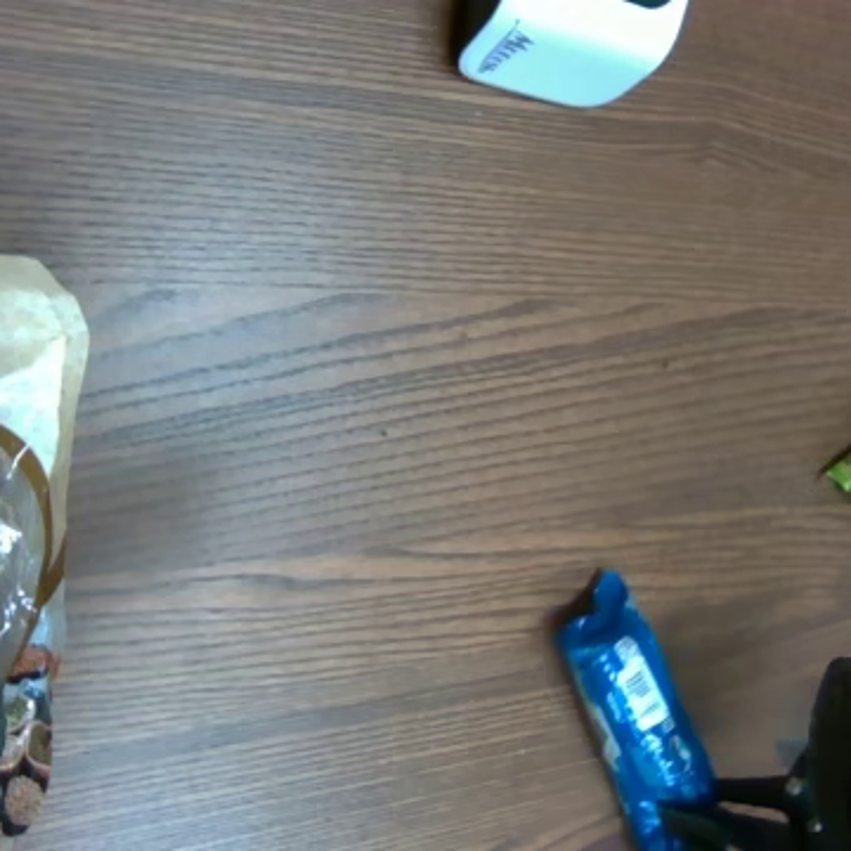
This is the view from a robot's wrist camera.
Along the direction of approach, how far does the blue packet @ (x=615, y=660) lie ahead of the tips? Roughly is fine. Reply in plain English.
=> Counting only the direction the gripper points, the blue packet @ (x=615, y=660) is ahead of the jaw tips by 0.22 meters.
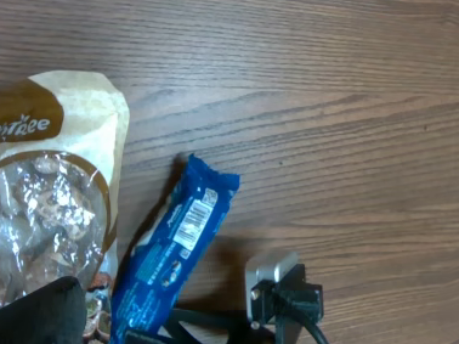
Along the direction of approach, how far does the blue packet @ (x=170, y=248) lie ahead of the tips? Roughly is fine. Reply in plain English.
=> Counting only the direction the gripper points, the blue packet @ (x=170, y=248) is ahead of the jaw tips by 0.16 meters.
